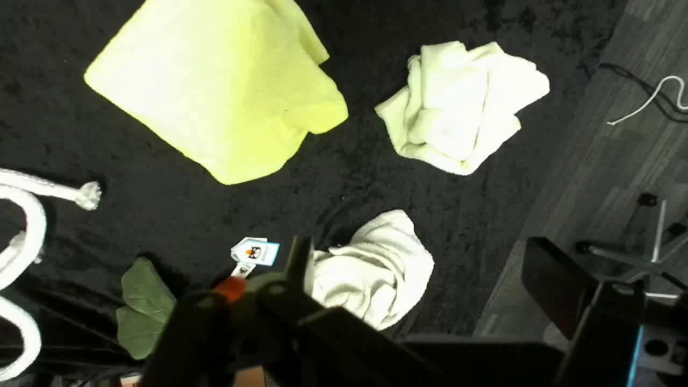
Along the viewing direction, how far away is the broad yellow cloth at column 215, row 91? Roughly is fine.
Around 34 centimetres
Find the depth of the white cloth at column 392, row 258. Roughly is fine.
Around 46 centimetres
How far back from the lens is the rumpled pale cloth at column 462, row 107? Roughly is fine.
Around 39 centimetres
